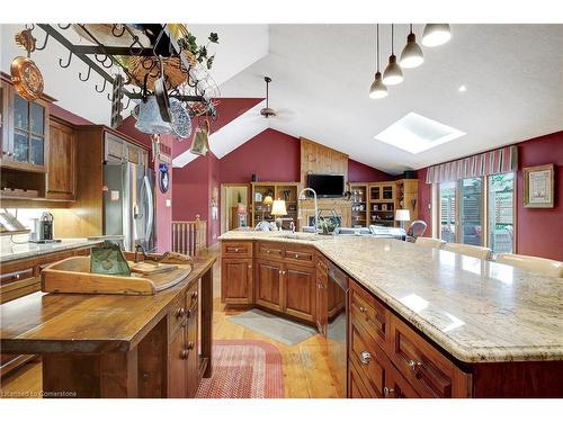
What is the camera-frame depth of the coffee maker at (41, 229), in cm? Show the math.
Opposite edges: (43, 211), (42, 242)
Real size parallel to the image plane ≈ 29.3 cm
Size in the image = √((43 - 42)² + (242 - 211)²) = 31 px
Focal length ≈ 290 px
Distance = focal length × real size / size in the image = 290 × 29.3 / 31 = 274.1 cm
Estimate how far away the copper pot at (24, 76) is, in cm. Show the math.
Opposite edges: (17, 57), (36, 100)
Real size parallel to the image plane ≈ 25.4 cm
Size in the image = √((36 - 17)² + (100 - 57)²) = 47 px
Distance = focal length × real size / size in the image = 290 × 25.4 / 47 = 156.7 cm
